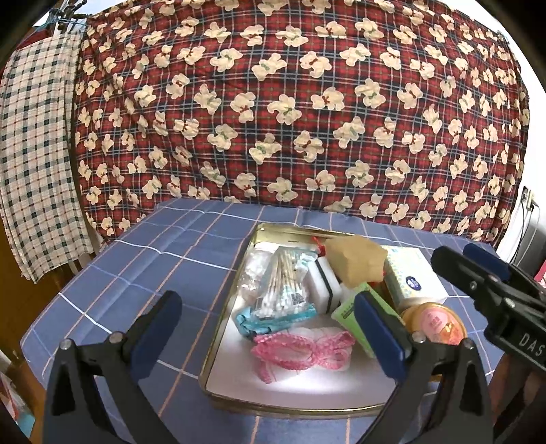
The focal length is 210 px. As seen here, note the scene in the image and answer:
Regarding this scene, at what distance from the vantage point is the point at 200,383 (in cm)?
13.7

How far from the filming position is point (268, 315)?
0.19 metres

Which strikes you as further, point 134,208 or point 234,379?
point 134,208

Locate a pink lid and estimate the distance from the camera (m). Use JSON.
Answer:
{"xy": [433, 324], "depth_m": 0.171}

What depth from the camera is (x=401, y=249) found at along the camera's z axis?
308mm

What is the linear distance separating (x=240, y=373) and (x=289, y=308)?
0.273 feet

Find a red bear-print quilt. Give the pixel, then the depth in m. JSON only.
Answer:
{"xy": [290, 102], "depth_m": 0.401}

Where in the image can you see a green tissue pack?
[351,311]

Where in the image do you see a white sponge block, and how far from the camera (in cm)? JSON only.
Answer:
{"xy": [324, 287], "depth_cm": 22.5}

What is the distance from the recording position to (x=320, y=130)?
423 mm

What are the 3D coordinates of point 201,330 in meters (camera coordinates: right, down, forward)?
(-0.081, 0.119, 0.230)

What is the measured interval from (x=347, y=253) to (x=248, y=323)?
137 mm

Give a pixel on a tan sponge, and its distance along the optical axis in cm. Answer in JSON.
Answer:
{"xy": [355, 260], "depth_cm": 22.3}

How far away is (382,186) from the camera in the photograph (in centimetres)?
47.7

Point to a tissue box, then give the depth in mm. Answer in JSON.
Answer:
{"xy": [413, 277], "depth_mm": 247}

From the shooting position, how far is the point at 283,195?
0.53m

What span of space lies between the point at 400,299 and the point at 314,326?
128mm

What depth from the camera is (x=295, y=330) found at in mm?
186

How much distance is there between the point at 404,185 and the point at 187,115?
1.960 ft

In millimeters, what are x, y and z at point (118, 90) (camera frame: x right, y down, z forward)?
(-467, -449, 410)

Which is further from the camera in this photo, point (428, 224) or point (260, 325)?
point (428, 224)

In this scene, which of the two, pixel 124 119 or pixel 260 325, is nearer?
pixel 260 325

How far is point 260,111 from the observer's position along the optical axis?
0.42 meters
